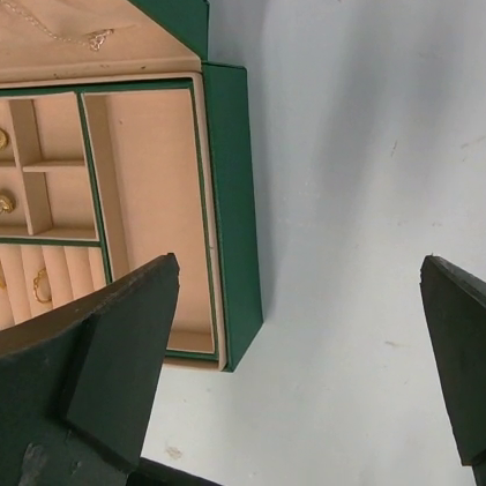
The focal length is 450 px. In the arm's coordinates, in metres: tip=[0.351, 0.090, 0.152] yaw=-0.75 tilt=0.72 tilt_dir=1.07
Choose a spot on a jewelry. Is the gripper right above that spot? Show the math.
Jewelry: at (42, 273)
Where the gripper would land: (349, 196)
Gap right in the picture ≈ -0.181 m
Gap up in the picture ≈ -0.044 m
Picture right, in the arm's axes = (cos(yaw), sin(yaw)) = (cos(-0.75), sin(-0.75)) = (0.732, -0.682)
Picture up, in the arm's axes = (-sin(yaw), cos(yaw)) = (0.682, 0.732)
Move = gap right × picture right + gap up × picture up = -0.181 × (0.732, -0.682) + (-0.044) × (0.682, 0.732) = (-0.163, 0.091) m
Target = tip + move = (0.351, 0.090) + (-0.163, 0.091) = (0.188, 0.181) m
Distance to move = √((-0.163)² + 0.091²) = 0.187 m
Lined up (within 0.02 m)? 0.187 ≥ 0.02, so no
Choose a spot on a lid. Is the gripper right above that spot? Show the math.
Lid: at (24, 1)
Where the gripper would land: (349, 196)
Gap right in the picture ≈ -0.125 m
Gap up in the picture ≈ 0.096 m
Picture right, in the arm's axes = (cos(yaw), sin(yaw)) = (cos(-0.75), sin(-0.75)) = (0.732, -0.682)
Picture up, in the arm's axes = (-sin(yaw), cos(yaw)) = (0.682, 0.732)
Move = gap right × picture right + gap up × picture up = -0.125 × (0.732, -0.682) + 0.096 × (0.682, 0.732) = (-0.026, 0.156) m
Target = tip + move = (0.351, 0.090) + (-0.026, 0.156) = (0.325, 0.246) m
Distance to move = √((-0.026)² + 0.156²) = 0.158 m
Lined up (within 0.02 m)? 0.158 ≥ 0.02, so no
